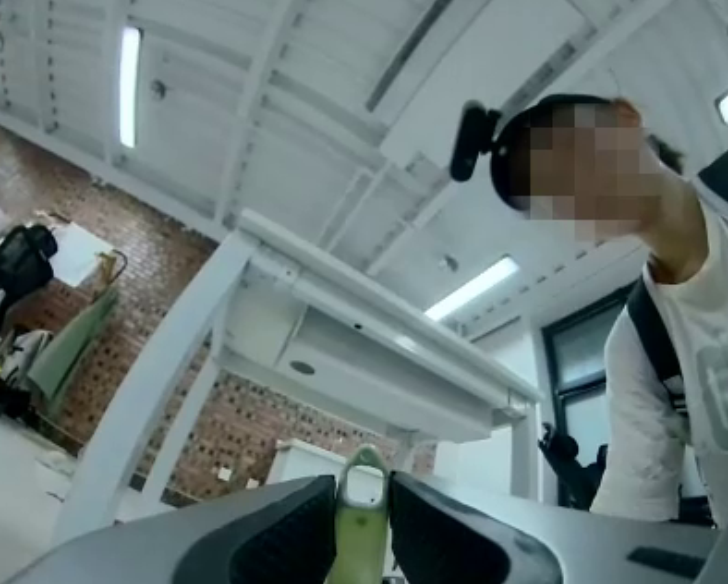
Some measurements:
The depth of the spot at pixel (351,450) exceeds that of the spot at pixel (464,100) by eighty-one centimetres.
In the real scene, the spot at pixel (374,113) and the spot at pixel (446,172) are separated by eighty-six centimetres, point to point.
The segment joining the spot at pixel (340,202) and the spot at pixel (464,100) has a length of one hundred twenty-seven centimetres.
